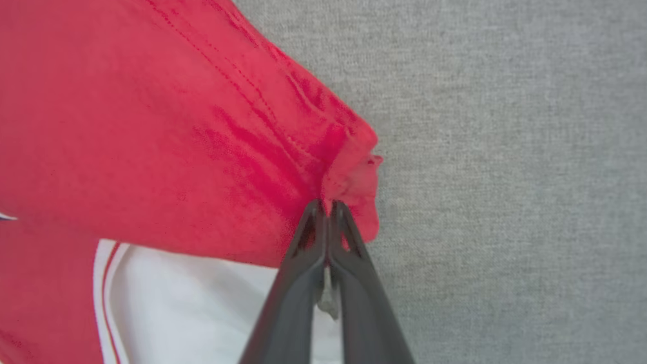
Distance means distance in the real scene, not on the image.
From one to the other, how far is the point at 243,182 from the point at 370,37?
78 millimetres

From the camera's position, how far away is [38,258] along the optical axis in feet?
0.449

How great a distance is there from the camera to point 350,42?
0.126 meters

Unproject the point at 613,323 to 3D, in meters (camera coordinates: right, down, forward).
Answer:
(0.129, 0.063, 0.138)

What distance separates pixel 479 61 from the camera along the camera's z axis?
4.95 inches

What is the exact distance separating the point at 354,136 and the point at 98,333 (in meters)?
0.146

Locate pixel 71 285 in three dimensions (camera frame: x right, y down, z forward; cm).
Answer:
(-11.4, 4.7, 13.7)

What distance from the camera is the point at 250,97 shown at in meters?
0.124

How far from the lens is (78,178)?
12.9cm

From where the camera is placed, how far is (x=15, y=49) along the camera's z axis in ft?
0.410

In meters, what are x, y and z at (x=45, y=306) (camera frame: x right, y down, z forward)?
(-0.130, 0.059, 0.140)

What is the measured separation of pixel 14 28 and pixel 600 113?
0.247 metres

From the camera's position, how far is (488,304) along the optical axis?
0.453 ft

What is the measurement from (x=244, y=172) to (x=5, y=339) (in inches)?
5.91

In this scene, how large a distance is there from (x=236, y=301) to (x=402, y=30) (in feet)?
0.432

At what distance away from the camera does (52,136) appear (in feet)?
0.420

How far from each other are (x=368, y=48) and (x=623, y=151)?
4.47 inches

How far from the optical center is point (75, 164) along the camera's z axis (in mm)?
129
